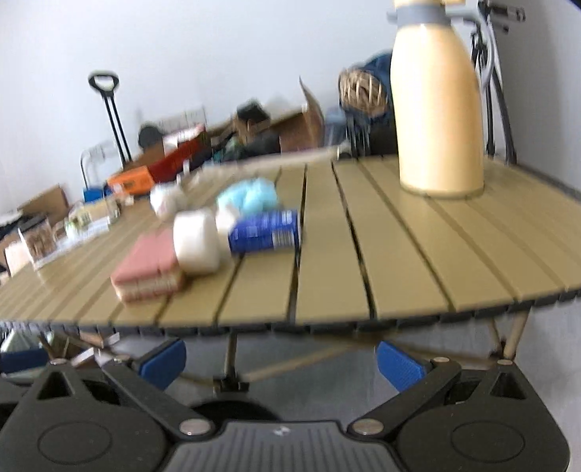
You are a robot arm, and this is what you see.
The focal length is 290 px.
depth from camera for the spot at pixel <339, 74>
(A) 172.7 cm (B) 103.8 cm
Answer: B
What's the z-distance of the spot at pixel <318, 96> from the camera?
(A) 113.8 cm (B) 45.5 cm (C) 28.8 cm (D) 71.9 cm
Answer: A
how far past the spot at pixel <342, 313> is the spot at pixel <243, 202>, depth-wise
(A) 6.8 cm (B) 36.3 cm (C) 11.9 cm (D) 20.8 cm
Answer: D
Depth reading at the spot at pixel <76, 164>?
(A) 278.0 cm (B) 189.4 cm (C) 129.0 cm
Answer: C
Can you tell if the spot at pixel <396, 285> is closer to the camera than the spot at pixel <412, 335>?
(A) Yes (B) No
Answer: A
